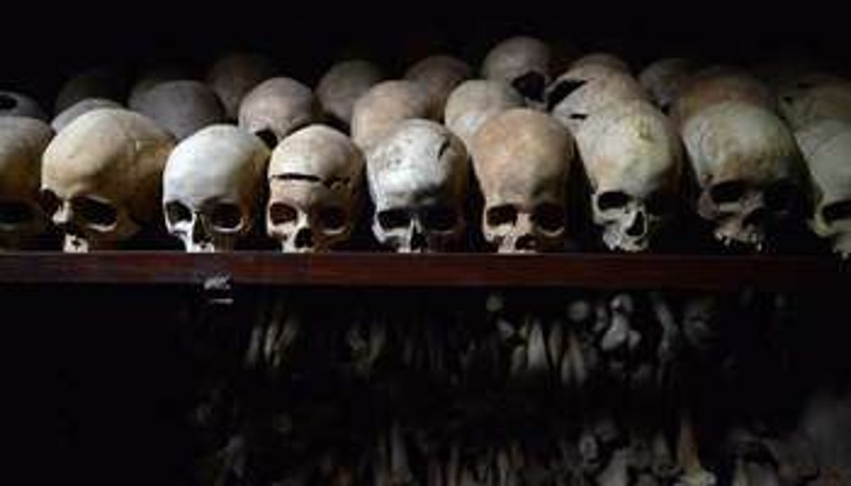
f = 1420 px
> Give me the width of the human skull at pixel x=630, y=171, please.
11.2 cm
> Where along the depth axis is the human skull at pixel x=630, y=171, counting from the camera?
169.0 cm
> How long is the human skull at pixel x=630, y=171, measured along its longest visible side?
18.0 cm
